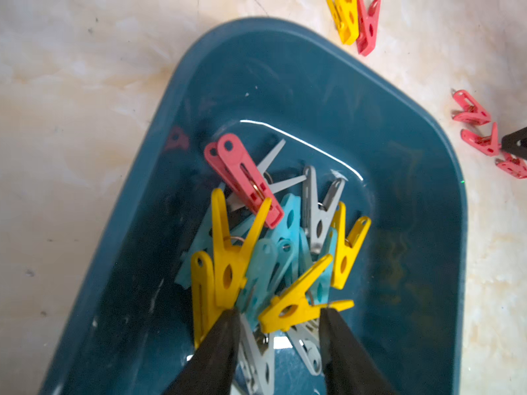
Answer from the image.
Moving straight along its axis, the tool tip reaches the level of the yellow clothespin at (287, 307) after 0.8 in.
